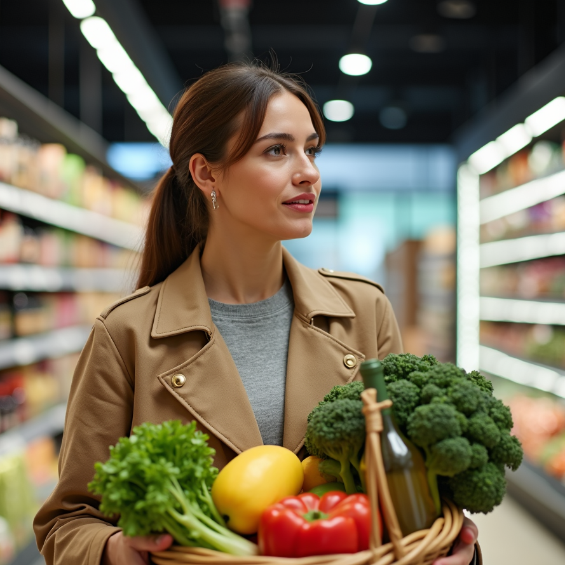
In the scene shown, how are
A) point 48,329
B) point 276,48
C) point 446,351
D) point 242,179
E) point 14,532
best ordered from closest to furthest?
point 242,179 → point 14,532 → point 48,329 → point 276,48 → point 446,351

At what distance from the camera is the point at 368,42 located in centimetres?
863

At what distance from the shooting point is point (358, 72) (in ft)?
23.7

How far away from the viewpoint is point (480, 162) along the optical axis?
755 centimetres

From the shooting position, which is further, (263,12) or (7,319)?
(263,12)

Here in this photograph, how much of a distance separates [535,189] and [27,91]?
4.14m

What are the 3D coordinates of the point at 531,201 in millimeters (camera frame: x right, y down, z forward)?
(2186, -713, 5887)

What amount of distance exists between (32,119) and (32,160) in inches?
9.9

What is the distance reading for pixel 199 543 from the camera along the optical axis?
1053 mm

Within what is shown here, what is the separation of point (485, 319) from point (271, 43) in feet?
14.6

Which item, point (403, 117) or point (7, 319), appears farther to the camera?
point (403, 117)

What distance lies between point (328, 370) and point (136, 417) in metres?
0.46

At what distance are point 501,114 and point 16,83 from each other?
4.68 m

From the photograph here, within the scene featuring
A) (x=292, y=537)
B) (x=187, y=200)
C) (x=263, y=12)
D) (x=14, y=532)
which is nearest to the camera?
(x=292, y=537)

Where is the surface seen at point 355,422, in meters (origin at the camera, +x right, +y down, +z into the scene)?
(0.13, 0.24, 1.15)

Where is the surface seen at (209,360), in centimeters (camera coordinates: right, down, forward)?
(-17, 18, 151)

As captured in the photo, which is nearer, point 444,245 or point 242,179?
point 242,179

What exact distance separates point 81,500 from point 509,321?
20.4 ft

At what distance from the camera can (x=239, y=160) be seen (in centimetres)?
159

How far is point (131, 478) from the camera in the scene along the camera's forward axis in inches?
41.1

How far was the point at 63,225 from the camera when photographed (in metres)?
4.50

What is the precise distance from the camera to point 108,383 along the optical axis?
1451 millimetres

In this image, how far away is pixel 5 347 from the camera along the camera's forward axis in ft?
11.5
